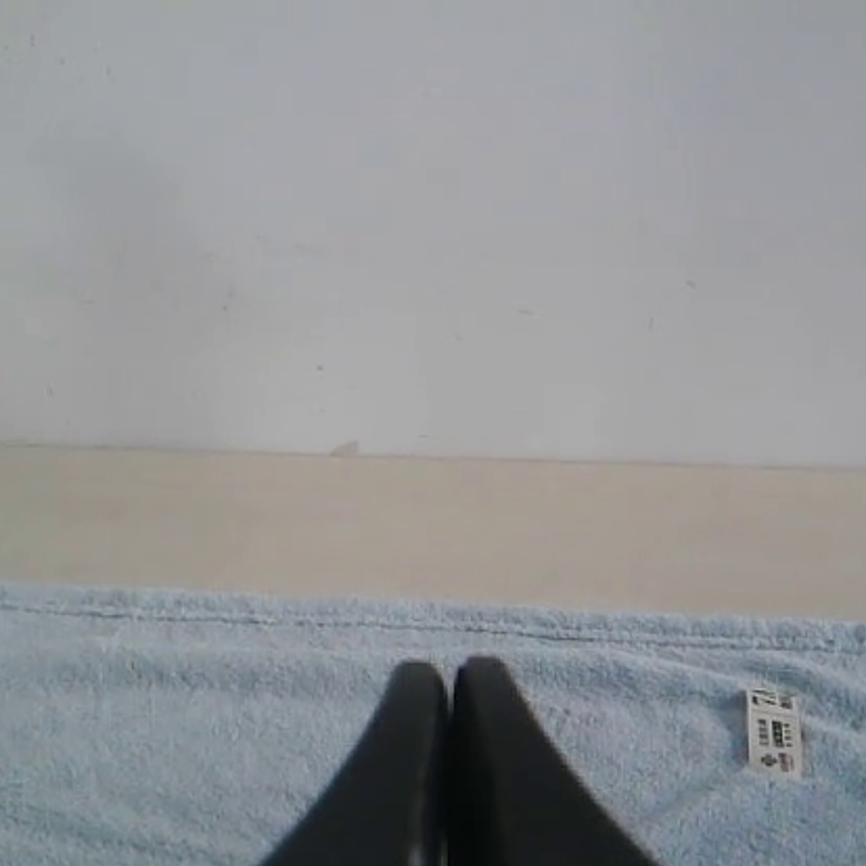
- To be horizontally centred in the wrist-camera photo, does the small white label need to move right or left?
(A) left
(B) right
- (A)
- is a 40 mm opening between the fingers too small for the small white label?
(A) Yes
(B) No
- (B)
- Consider the small white label. Is the light-blue fluffy towel at (x=38, y=775) to its right or its left in the image?
(A) right
(B) left
- (B)
